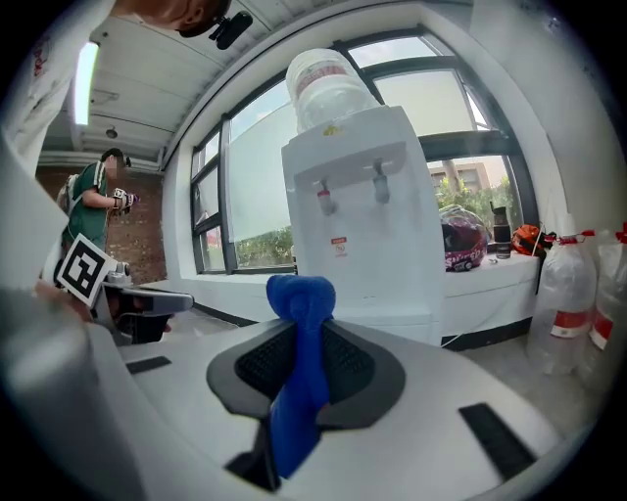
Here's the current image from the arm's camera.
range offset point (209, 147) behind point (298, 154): 5.0 feet
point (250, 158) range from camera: 4.6 feet
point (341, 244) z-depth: 1.1 feet
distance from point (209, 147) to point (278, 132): 5.1 feet
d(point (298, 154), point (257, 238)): 4.1 feet
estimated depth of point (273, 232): 4.4 feet
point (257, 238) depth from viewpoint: 4.7 feet
